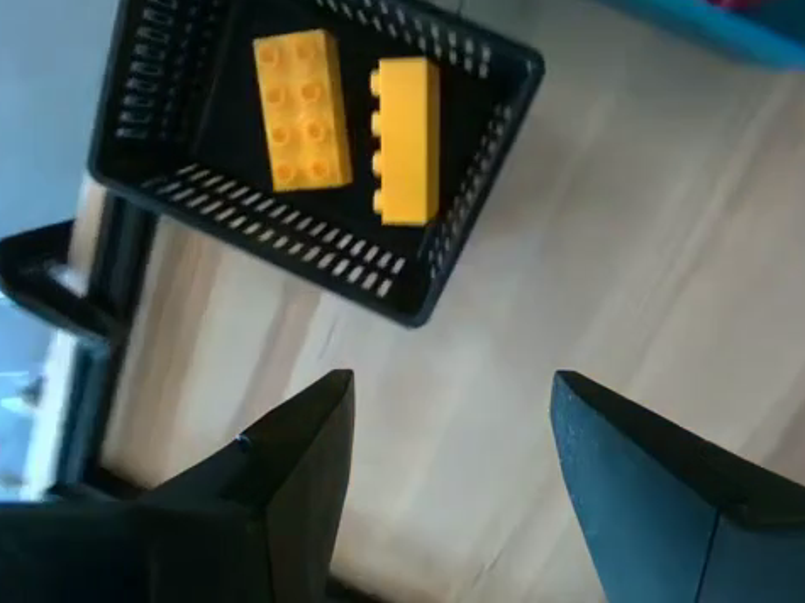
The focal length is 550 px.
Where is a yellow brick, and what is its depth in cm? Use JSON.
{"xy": [294, 55], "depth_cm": 22.7}
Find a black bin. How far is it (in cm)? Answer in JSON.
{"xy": [180, 160], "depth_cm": 26.1}
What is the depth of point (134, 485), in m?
0.339
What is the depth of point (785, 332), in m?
0.252
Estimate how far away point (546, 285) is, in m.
0.264
